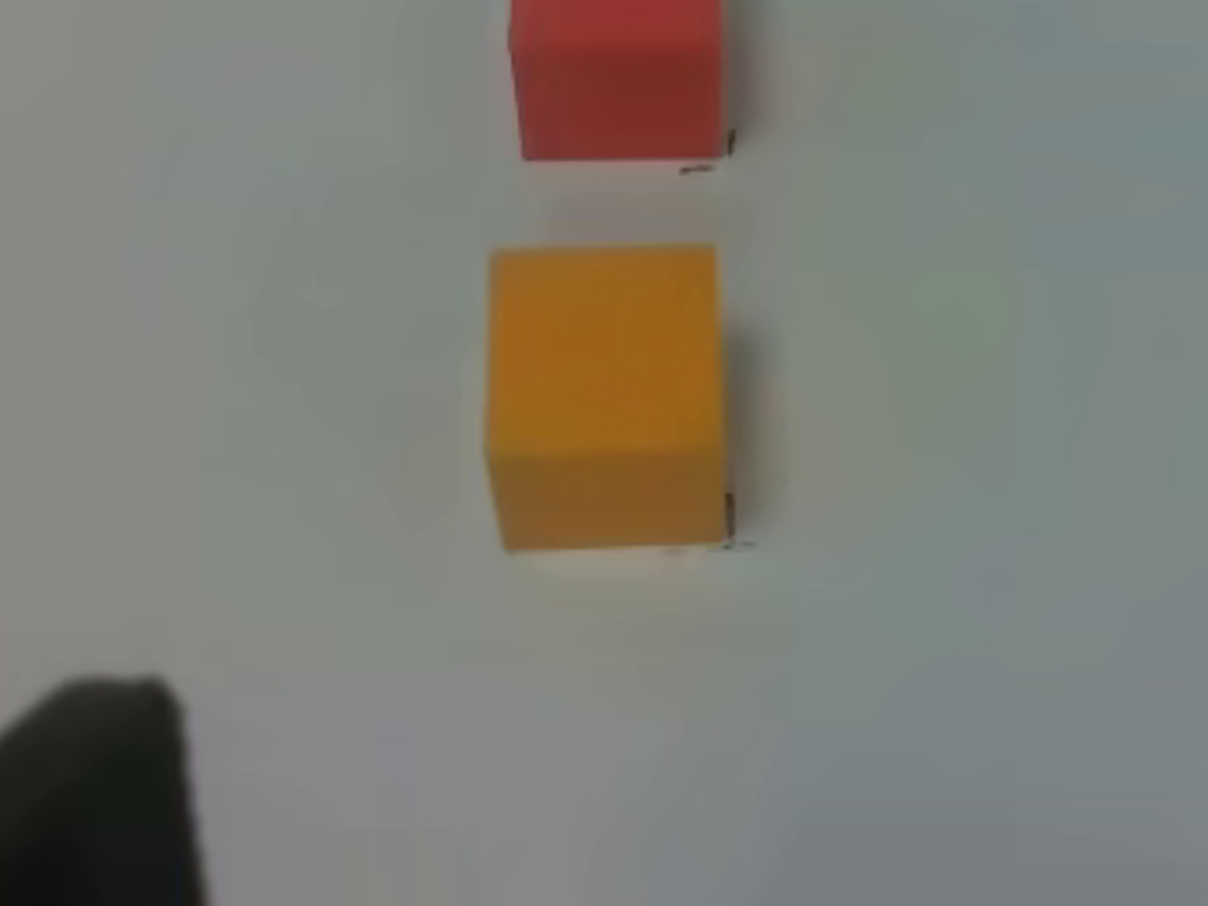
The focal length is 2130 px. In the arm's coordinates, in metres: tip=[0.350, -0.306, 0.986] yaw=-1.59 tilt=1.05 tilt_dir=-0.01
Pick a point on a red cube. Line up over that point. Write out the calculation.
Red cube: pixel (611, 22)
Spot straight below the gripper: below the image
Error right in the image ≈ -0.032 m
Error up in the image ≈ 0.230 m
Image right, in the arm's axes = (cos(yaw), sin(yaw)) = (cos(-1.59), sin(-1.59)) = (-0.019, -1.000)
Image up, in the arm's axes = (-sin(yaw), cos(yaw)) = (1.000, -0.019)
Move = error right * image right + error up * image up = -0.032 * (-0.019, -1.000) + 0.230 * (1.000, -0.019) = (0.231, 0.028) m
New position = tip + move = (0.350, -0.306) + (0.231, 0.028) = (0.581, -0.278) m
Length of the move = sqrt(0.231^2 + 0.028^2) = 0.233 m
Lined up before moving (within 0.02 m)? 0.233 >= 0.02, so no
